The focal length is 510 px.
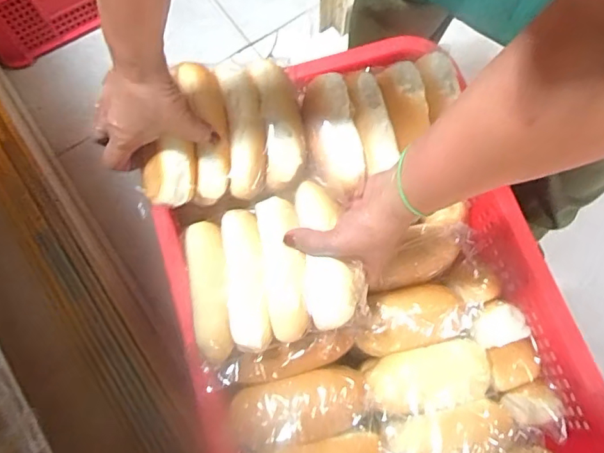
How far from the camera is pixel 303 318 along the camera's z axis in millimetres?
464

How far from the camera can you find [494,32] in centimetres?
53.1

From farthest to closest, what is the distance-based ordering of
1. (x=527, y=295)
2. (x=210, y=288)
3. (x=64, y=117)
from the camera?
1. (x=64, y=117)
2. (x=527, y=295)
3. (x=210, y=288)

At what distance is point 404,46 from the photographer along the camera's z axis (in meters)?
0.569

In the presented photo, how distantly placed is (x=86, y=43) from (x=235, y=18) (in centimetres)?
29.6

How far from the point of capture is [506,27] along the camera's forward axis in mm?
523

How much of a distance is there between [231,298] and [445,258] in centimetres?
23.3

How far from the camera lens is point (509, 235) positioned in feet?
1.752

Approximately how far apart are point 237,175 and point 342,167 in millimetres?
106

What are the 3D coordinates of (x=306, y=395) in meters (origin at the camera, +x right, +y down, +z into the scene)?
(0.004, 0.163, 0.489)

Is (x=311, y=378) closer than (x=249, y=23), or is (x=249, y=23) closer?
(x=311, y=378)

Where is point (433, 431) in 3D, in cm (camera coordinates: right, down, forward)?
(12.3, 19.2, 47.8)

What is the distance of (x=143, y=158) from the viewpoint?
1.568ft

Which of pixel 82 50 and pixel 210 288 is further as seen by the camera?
pixel 82 50

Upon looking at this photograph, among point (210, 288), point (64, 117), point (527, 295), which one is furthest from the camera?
point (64, 117)

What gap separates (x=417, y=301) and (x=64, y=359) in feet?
1.557

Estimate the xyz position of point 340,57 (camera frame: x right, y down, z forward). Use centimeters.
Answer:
(4.3, -18.9, 56.9)

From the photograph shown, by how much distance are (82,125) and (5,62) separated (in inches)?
7.78

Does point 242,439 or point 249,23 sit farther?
point 249,23

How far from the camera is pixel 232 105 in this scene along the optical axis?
0.500 meters

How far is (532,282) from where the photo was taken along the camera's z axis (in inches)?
20.30

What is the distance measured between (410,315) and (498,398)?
0.116m

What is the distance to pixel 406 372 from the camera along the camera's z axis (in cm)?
51.3
